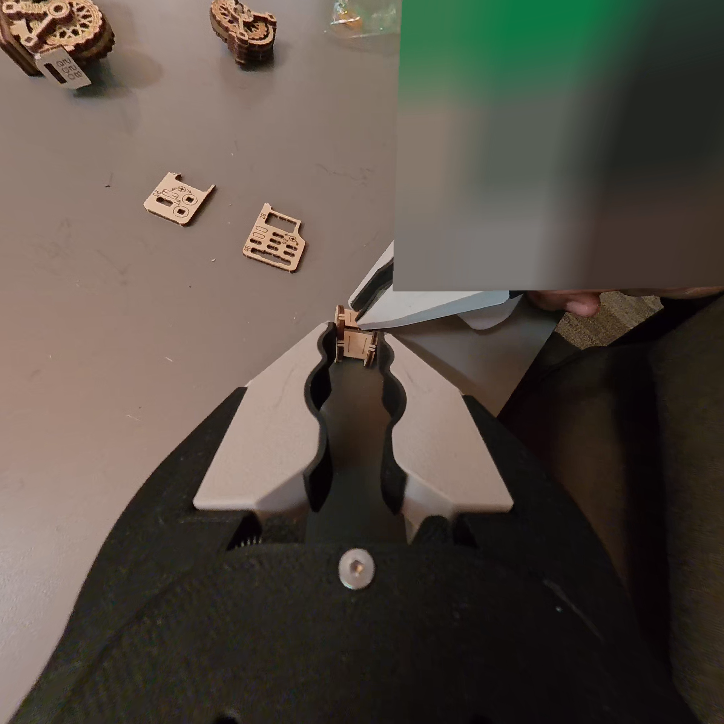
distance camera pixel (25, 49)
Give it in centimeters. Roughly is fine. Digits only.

15

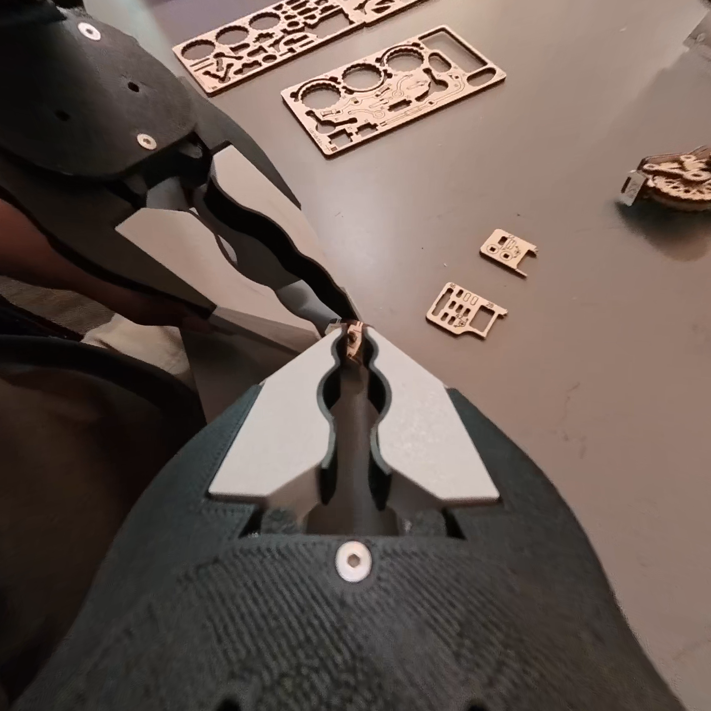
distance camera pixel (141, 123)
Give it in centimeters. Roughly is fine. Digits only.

11

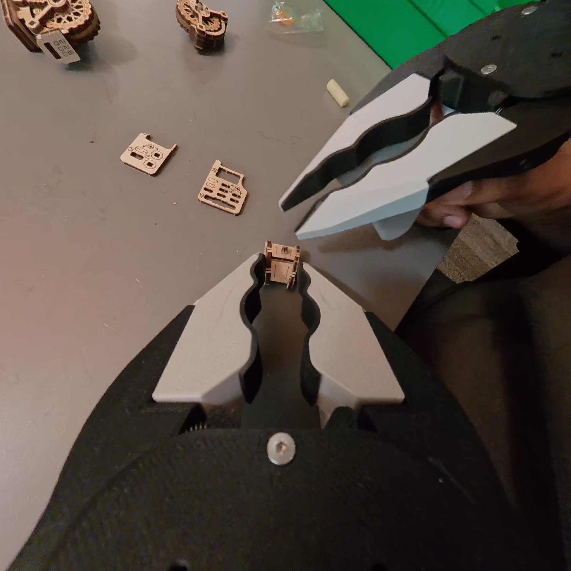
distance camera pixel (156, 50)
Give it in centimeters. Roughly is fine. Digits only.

19

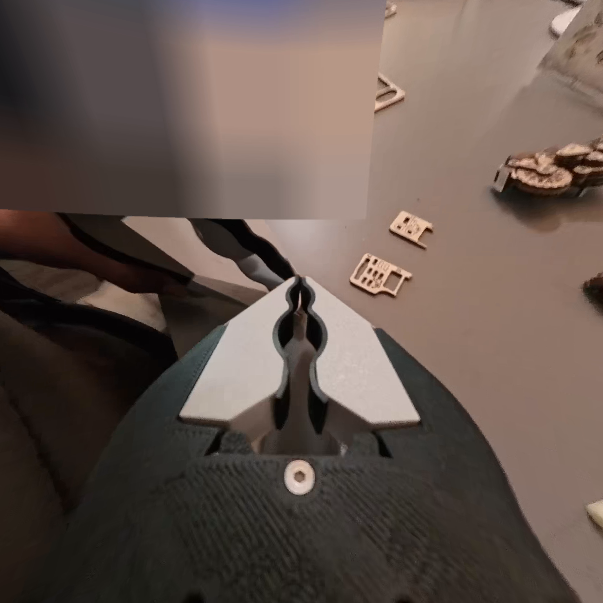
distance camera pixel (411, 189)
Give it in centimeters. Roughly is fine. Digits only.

22

